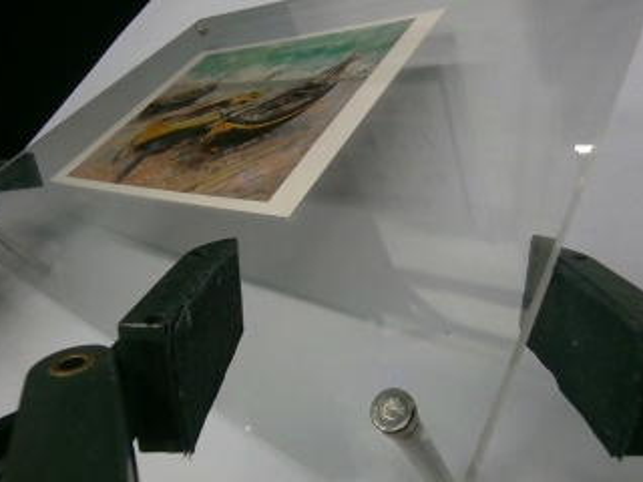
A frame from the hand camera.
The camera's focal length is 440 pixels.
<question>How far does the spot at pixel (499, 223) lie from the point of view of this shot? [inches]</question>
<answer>approximately 5.8 in</answer>
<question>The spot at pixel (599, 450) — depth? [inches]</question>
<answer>approximately 4.2 in</answer>
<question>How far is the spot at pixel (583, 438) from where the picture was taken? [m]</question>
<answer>approximately 0.109 m</answer>
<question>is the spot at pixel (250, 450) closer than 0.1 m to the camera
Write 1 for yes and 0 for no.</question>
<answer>0</answer>
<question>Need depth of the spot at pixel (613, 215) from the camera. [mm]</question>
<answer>approximately 133 mm</answer>
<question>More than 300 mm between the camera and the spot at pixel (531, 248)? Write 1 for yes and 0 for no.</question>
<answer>0</answer>
